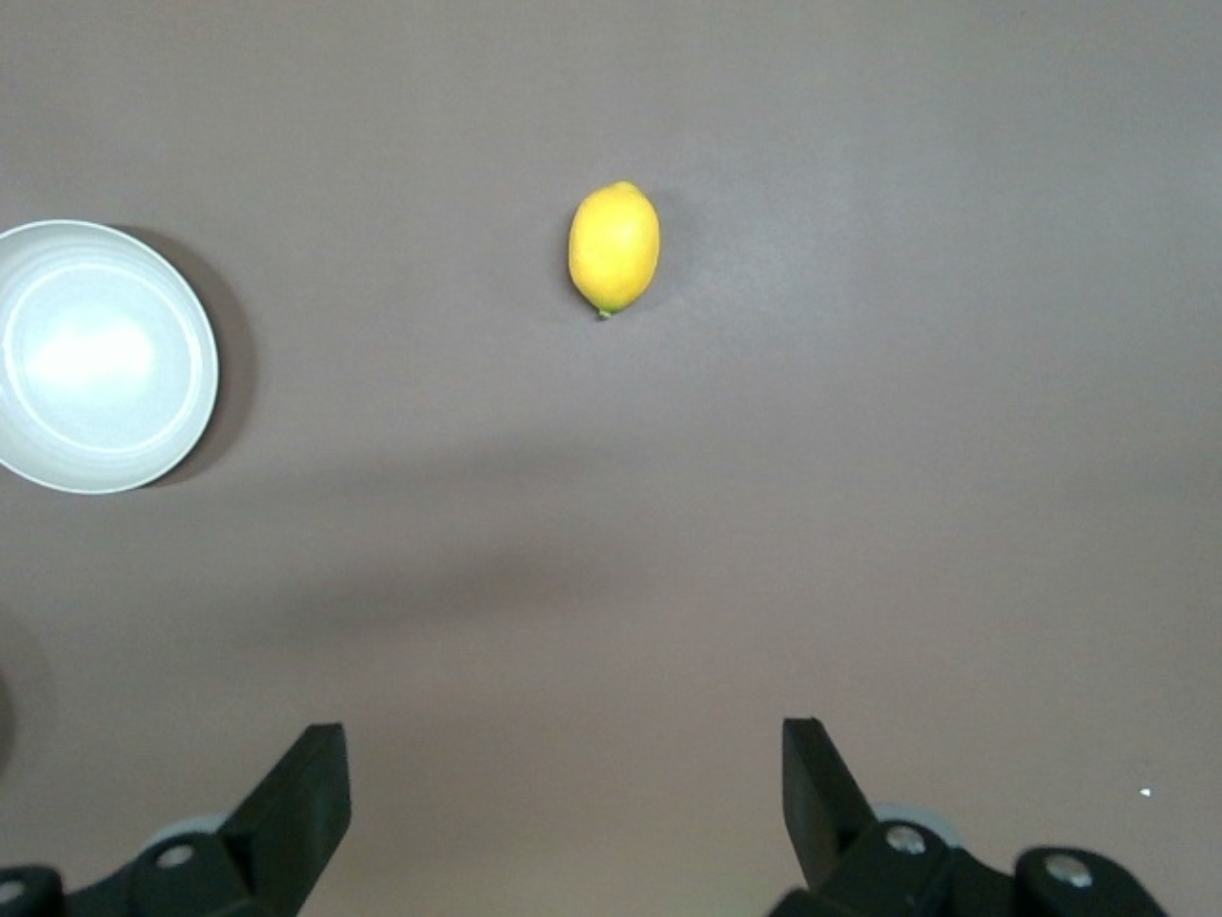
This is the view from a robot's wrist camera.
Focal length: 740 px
A grasp on the yellow lemon requires a jaw opening of about 0.065 m.
The beige plate is at a depth of 0.547 m.
The vector from the yellow lemon at pixel (611, 247) to the beige plate at pixel (96, 356) has a length of 0.394 m.
The camera sees the yellow lemon at a depth of 0.504 m.
